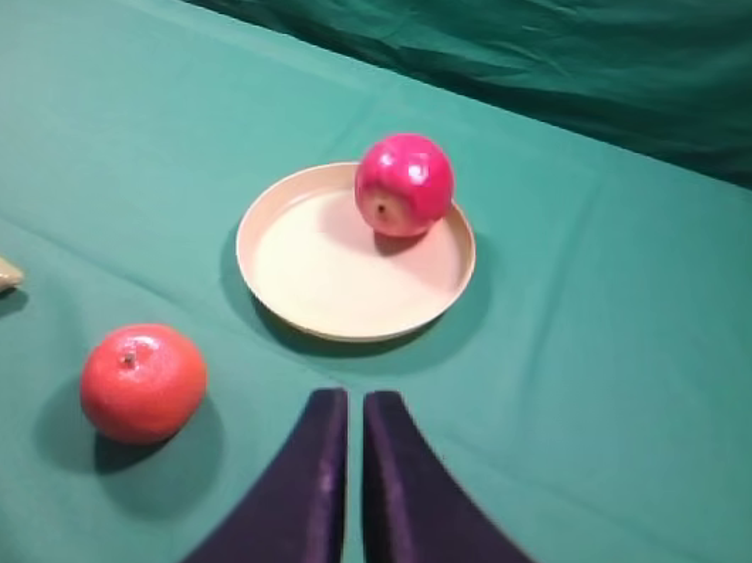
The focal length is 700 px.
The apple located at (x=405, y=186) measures 73 mm across.
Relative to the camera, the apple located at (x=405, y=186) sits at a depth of 494 mm.
